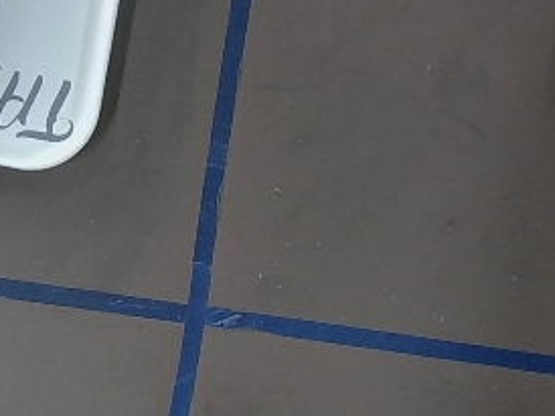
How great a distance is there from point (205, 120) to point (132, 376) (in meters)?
0.136

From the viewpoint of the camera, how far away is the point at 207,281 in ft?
1.573

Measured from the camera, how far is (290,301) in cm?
48.6

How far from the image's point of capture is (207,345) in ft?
1.577

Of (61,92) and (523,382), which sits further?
(523,382)

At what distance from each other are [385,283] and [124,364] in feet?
0.466

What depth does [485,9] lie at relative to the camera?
49.3cm

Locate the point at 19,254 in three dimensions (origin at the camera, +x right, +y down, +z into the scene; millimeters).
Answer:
(-131, 23, 466)

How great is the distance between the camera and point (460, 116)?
0.494m

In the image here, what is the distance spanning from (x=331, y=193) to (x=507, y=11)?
12.8 centimetres

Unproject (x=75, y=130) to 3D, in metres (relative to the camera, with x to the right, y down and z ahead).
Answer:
(-0.100, -0.038, 0.463)

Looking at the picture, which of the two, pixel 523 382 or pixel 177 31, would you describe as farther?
pixel 523 382

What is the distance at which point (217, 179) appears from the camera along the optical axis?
478 mm

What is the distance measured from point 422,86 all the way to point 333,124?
1.95 inches

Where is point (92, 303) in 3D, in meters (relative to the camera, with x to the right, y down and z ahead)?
(-0.095, 0.049, 0.472)

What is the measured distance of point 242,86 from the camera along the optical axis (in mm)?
478

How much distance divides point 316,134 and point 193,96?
0.066m

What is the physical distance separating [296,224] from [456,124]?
0.096m

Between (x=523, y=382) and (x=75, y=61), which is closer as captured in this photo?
(x=75, y=61)

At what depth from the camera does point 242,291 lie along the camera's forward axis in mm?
482

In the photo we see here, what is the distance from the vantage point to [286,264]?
0.485 metres
